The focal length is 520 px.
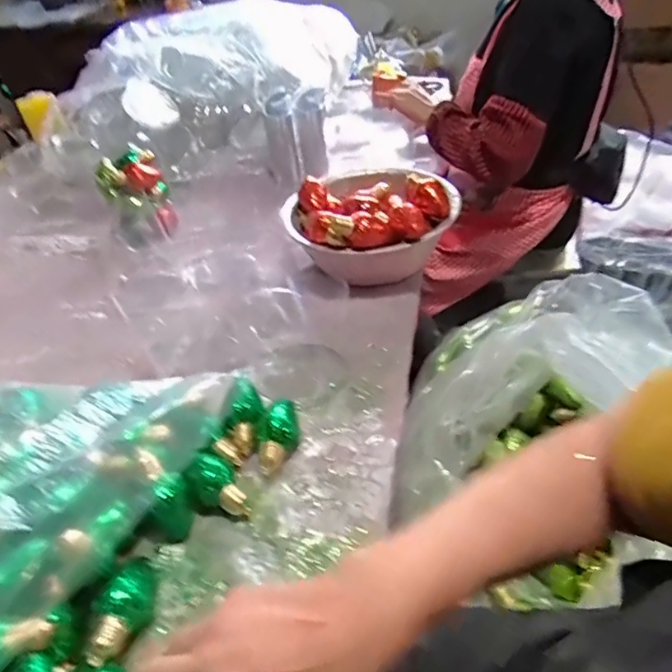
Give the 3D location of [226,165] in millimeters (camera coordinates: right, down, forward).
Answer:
(-254, -395, 1218)

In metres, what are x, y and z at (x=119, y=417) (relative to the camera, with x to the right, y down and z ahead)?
(-0.239, 0.090, 0.578)

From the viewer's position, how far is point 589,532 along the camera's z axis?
0.300 m

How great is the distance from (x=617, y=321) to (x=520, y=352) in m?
0.185

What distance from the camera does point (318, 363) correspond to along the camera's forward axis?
0.735m

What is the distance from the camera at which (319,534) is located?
0.545 m

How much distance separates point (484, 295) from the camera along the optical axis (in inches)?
49.31

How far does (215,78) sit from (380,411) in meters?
1.090

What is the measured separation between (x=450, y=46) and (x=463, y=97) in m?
1.714

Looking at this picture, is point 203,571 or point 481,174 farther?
point 481,174

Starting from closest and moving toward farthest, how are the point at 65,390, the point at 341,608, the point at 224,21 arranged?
the point at 341,608 < the point at 65,390 < the point at 224,21

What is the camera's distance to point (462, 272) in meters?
1.098

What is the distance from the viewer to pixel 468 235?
1.055 metres

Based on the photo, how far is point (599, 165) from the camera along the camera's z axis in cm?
101.9

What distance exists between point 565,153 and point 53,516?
98.6 centimetres

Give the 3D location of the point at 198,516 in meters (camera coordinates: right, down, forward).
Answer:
(-0.151, 0.198, 0.573)

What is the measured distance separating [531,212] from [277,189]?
0.566 meters

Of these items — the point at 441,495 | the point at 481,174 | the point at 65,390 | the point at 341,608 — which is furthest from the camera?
the point at 481,174

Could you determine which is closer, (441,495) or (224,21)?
(441,495)

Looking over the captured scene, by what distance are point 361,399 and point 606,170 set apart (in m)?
0.737

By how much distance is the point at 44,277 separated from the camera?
3.183 feet

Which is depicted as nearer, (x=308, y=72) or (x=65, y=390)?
(x=65, y=390)

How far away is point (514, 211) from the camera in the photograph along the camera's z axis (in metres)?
1.068
